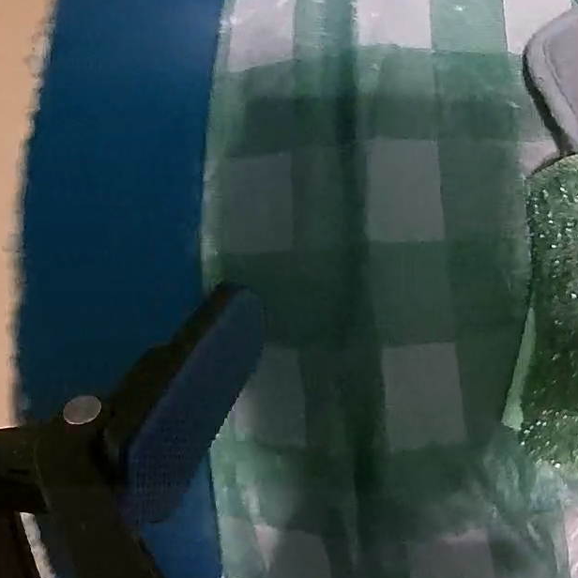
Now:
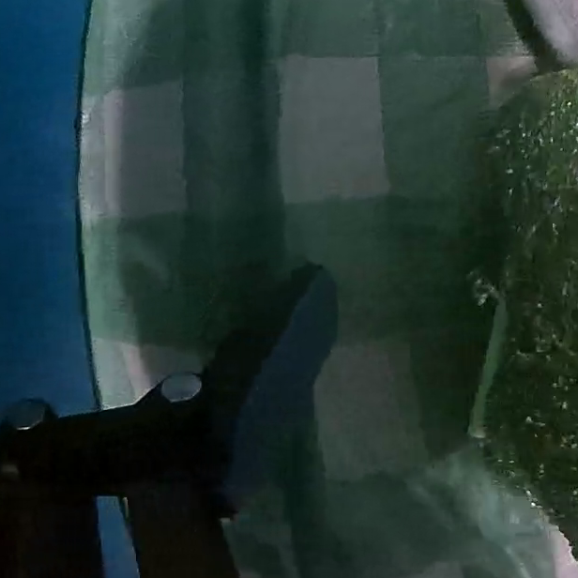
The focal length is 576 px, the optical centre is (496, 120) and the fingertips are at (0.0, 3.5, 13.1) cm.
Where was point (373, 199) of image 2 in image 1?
[435, 242]
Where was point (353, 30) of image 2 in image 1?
[420, 119]
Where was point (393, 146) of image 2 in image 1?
[450, 204]
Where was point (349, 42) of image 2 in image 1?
[417, 128]
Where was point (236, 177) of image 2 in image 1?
[333, 225]
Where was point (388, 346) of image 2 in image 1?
[448, 350]
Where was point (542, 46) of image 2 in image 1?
[559, 133]
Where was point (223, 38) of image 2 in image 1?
[323, 123]
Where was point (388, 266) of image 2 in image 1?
[449, 292]
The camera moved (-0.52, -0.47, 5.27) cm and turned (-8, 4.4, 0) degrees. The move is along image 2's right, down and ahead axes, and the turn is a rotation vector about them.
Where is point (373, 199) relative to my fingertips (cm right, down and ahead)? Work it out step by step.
Match in image 1: (435, 242)
Lens distortion: small
With the camera's turn undone = (435, 242) rotated by (8, -4.4, 0) degrees = (391, 161)
Parallax in y = 161 - 199 = -38 px
Pixels from centre = 161 - 120 = 41 px
Depth = (focal length * move down - pixels from centre * move ahead) / parallax = (576 * (-0.47) - 41 * 5.27) / (-38) = (-270.72 - 216.07) / (-38) = -486.79 / (-38) = 12.8 cm
Right of the camera = (x - centre x) * depth / focal length = (373 - 496) * 12.8 / 576 = -2.7 cm
Down from the camera = (y - centre y) * depth / focal length = (199 - 120) * 12.8 / 576 = 1.8 cm
Offset = (right, down, depth) - fingertips = (-2.7, 1.8, 12.8) - (0.0, 3.5, 13.1) = (-2.7, -1.7, -0.3) cm
Would the fingertips close on that exact spot? maybe
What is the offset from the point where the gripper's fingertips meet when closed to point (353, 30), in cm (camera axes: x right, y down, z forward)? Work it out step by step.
Match in image 1: (420, 119)
Lens distortion: too large to triangulate
Depth ~ 14.2 cm
Right of the camera = (x - centre x) * depth / focal length = (353 - 496) * 14.2 / 576 = -3.5 cm
Down from the camera = (y - centre y) * depth / focal length = (30 - 120) * 14.2 / 576 = -2.2 cm
Offset = (right, down, depth) - fingertips = (-3.5, -2.2, 14.2) - (0.0, 3.5, 13.1) = (-3.5, -5.7, 1.1) cm
Would the fingertips close on that exact spot? no
